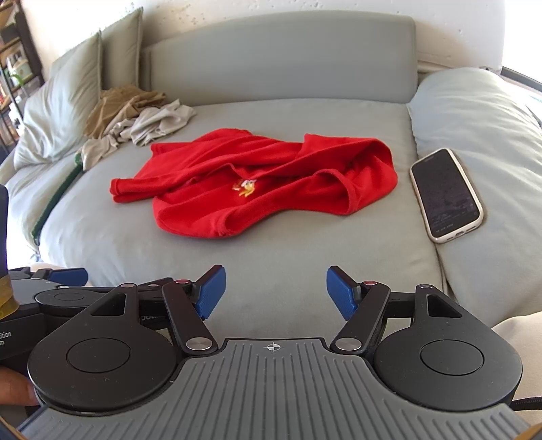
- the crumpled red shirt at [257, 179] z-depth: 0.361 m
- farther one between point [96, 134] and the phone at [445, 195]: point [96, 134]
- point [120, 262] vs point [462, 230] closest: point [462, 230]
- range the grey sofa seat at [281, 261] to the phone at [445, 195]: 0.246 m
